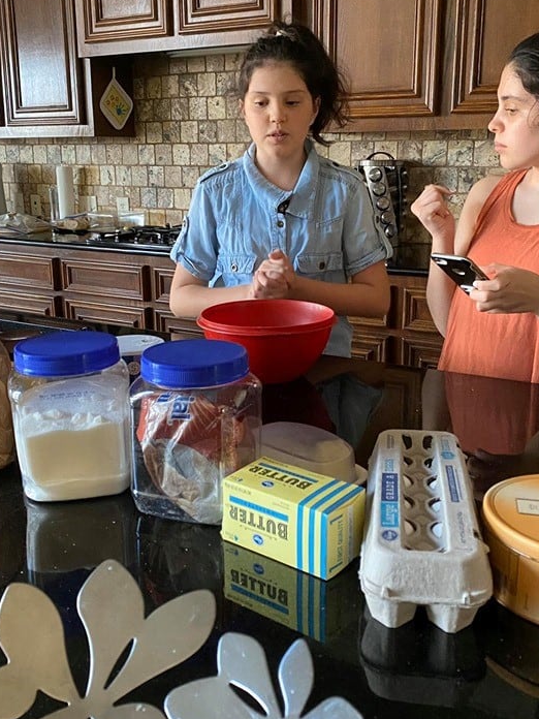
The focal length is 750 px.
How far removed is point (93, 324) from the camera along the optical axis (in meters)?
1.50

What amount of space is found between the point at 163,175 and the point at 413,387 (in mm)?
2724

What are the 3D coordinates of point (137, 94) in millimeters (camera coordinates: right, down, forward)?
(-642, -1292, 3618)

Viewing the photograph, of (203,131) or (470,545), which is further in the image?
(203,131)

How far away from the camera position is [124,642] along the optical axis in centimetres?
48

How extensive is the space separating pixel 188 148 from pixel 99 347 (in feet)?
9.55

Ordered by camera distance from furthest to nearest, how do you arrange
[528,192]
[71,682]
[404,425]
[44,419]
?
[528,192] → [404,425] → [44,419] → [71,682]

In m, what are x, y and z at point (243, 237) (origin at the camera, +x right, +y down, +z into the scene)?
(-0.06, -0.27, 1.64)

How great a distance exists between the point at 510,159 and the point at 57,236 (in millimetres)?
2576

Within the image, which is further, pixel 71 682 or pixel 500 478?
pixel 500 478

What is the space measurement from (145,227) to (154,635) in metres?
3.18

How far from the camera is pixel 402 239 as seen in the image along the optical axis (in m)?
3.02

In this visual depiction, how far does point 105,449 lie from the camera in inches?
32.5

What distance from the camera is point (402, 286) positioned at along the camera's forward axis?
2.61 meters

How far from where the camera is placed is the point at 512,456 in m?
0.92

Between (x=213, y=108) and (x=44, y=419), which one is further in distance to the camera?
(x=213, y=108)

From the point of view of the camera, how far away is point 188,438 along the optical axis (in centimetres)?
77

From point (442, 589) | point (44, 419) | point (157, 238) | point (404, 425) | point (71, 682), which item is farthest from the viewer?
point (157, 238)

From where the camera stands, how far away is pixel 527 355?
1357mm

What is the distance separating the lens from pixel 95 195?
3847 mm

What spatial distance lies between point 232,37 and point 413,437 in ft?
8.03

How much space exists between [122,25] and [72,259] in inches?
39.7

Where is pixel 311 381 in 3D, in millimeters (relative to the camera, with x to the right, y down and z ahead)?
(69, 36, 1233)
